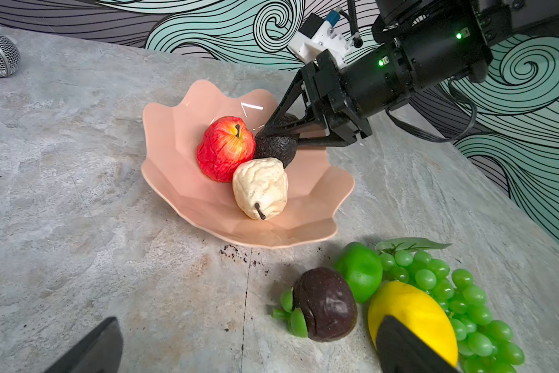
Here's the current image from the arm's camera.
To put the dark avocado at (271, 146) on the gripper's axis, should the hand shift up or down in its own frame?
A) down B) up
A
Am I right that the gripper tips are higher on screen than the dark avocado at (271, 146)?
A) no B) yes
A
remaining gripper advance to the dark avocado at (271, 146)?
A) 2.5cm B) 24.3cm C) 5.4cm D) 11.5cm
B
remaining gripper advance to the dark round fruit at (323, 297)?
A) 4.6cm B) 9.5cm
B
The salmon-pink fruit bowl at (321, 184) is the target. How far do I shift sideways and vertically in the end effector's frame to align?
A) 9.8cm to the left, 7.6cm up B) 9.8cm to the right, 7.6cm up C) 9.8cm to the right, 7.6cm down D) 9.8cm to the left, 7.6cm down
C
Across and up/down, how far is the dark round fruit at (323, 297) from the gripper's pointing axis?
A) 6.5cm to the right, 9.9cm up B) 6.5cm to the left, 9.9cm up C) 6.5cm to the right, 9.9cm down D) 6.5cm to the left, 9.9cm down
C
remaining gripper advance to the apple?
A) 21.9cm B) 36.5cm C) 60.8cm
A
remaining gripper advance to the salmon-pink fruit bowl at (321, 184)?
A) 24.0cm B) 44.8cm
A
